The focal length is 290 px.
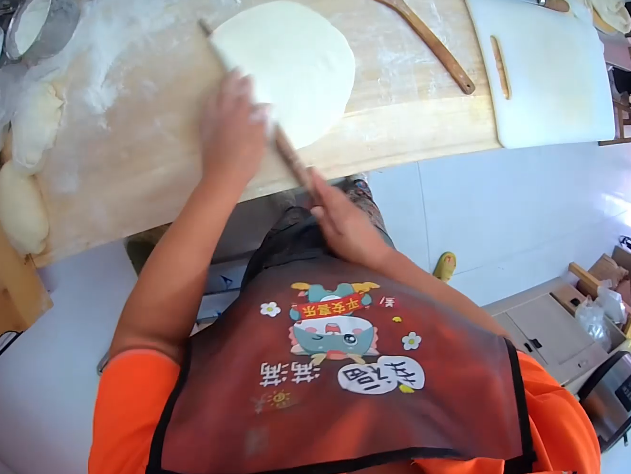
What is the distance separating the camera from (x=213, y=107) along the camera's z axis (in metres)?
0.350

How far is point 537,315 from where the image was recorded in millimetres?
1184

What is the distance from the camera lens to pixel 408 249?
1.402 m

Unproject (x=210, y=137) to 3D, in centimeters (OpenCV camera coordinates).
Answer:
(-13.5, -13.0, 34.6)

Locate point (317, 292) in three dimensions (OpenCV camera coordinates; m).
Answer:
(0.002, 0.054, 0.280)

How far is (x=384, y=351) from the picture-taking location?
230mm

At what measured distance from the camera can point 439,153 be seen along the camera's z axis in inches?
17.18

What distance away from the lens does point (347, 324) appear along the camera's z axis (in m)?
0.253

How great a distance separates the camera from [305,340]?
23.4 centimetres

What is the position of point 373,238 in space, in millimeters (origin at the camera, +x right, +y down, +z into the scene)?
(76, 2, 382)

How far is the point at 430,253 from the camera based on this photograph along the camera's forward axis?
1.370m

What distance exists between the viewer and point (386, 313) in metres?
0.256
